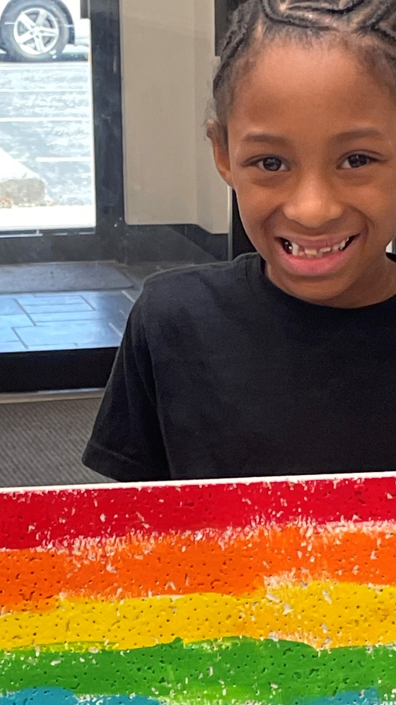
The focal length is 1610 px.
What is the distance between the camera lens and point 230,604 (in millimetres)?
628

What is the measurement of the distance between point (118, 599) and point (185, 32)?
3.94 metres

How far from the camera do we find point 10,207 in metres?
4.42

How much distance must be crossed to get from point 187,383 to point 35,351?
11.3 feet

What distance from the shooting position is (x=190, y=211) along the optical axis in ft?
15.0

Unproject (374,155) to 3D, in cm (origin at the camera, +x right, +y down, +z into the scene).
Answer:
(10, -11, 92)

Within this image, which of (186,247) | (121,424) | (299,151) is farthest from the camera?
(186,247)

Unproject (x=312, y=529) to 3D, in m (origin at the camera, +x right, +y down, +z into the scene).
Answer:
(0.05, 0.07, 0.63)

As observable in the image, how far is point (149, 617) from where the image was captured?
63 cm

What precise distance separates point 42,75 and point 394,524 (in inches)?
152

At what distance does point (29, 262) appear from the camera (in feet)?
14.7

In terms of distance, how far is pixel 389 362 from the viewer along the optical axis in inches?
40.1

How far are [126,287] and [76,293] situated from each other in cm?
14

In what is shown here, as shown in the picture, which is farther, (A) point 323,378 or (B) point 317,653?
(A) point 323,378

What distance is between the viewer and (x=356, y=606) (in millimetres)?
633

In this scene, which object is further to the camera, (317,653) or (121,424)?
(121,424)

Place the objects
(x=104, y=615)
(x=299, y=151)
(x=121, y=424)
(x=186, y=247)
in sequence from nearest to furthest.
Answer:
1. (x=104, y=615)
2. (x=299, y=151)
3. (x=121, y=424)
4. (x=186, y=247)

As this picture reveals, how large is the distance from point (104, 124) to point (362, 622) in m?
3.90

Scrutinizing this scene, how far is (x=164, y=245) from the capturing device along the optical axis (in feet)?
15.0

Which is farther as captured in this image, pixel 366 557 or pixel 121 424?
pixel 121 424

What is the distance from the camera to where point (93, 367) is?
4536mm

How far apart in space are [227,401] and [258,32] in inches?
9.0

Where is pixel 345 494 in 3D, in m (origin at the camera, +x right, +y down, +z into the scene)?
(0.06, 0.06, 0.64)
